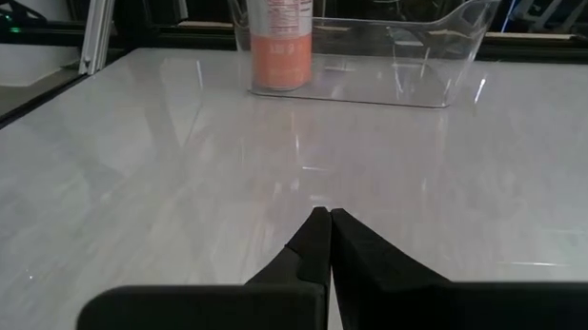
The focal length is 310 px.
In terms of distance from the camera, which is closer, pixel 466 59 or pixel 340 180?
pixel 340 180

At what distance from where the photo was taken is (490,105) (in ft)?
1.065

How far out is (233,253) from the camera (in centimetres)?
17.7

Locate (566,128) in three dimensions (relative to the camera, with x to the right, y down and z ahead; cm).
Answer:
(26.1, -3.5, 28.6)

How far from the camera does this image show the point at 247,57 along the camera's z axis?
324mm

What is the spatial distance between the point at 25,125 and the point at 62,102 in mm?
48

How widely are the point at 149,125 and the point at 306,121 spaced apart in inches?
5.78

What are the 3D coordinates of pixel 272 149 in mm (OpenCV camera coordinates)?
(-18, -13, 258)

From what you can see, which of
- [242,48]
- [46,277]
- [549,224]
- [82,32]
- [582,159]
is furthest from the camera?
[82,32]

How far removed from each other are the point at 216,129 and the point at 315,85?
11.2 cm

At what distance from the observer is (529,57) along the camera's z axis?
0.436 meters

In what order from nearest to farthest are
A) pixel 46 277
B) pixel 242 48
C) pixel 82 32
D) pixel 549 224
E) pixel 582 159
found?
pixel 46 277 < pixel 549 224 < pixel 582 159 < pixel 242 48 < pixel 82 32

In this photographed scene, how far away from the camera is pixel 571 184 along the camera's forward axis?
0.222 metres

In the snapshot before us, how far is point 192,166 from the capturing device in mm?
241

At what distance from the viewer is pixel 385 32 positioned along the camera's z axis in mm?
276

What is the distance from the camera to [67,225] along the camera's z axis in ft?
0.634

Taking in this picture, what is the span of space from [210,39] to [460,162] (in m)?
0.387

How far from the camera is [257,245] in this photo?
7.13 inches

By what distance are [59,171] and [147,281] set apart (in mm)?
136

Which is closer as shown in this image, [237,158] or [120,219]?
[120,219]

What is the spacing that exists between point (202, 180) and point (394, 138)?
0.165 metres

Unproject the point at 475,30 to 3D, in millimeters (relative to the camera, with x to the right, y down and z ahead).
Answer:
(157, -116, 262)

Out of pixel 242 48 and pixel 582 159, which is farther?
pixel 242 48
